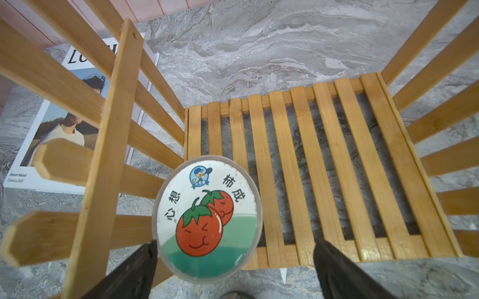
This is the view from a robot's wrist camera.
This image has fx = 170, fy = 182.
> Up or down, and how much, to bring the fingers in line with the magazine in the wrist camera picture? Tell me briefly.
0.6 centimeters up.
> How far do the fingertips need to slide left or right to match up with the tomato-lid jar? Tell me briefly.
Around 2.0 centimeters to the left.
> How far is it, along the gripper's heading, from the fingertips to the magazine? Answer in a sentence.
It's 19.6 centimeters.
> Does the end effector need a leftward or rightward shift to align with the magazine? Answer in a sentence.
That's left.
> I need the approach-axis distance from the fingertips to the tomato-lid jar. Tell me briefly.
2.1 centimeters more.
